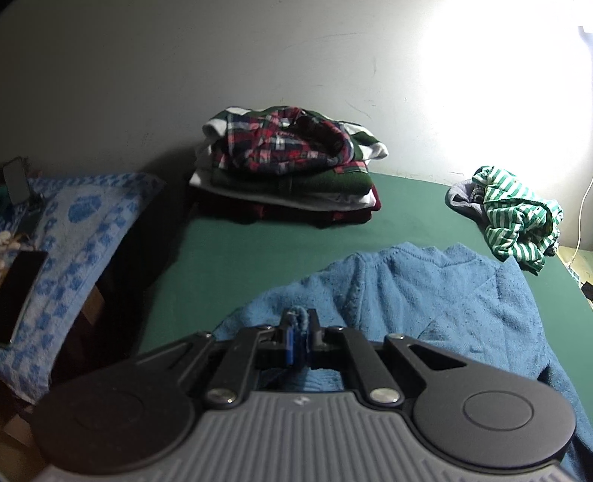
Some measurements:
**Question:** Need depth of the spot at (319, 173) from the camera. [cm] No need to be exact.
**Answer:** About 35 cm from the camera.

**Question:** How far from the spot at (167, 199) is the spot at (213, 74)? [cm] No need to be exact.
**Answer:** I get 31 cm.

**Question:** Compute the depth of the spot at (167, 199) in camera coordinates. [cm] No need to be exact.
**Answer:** Close to 61 cm.

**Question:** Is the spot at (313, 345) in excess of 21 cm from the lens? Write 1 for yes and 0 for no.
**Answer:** 0

